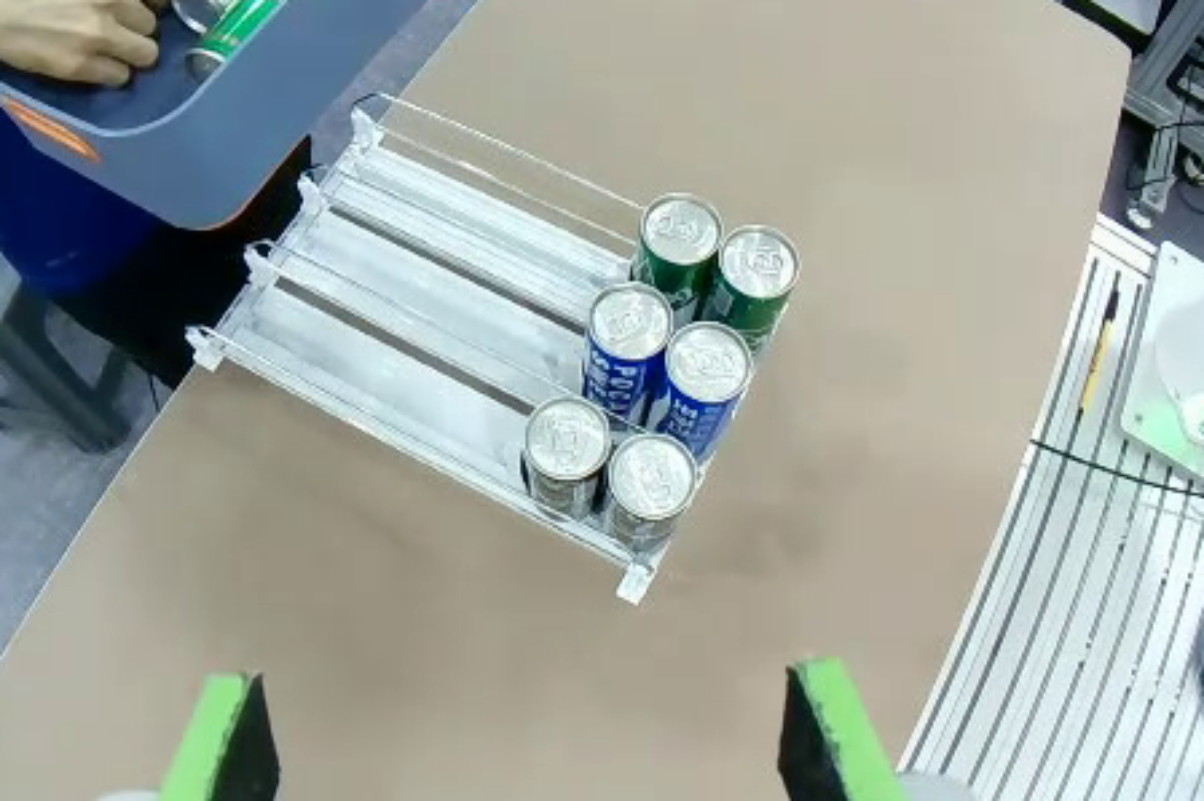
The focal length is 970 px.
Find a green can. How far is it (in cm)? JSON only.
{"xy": [760, 258], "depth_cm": 58.4}
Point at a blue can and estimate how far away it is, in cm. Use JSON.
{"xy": [706, 362], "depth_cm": 55.9}
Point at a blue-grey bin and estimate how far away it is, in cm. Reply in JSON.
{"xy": [189, 148], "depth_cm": 45.5}
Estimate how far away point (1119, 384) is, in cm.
85.2
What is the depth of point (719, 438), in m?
0.63
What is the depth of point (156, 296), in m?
0.90
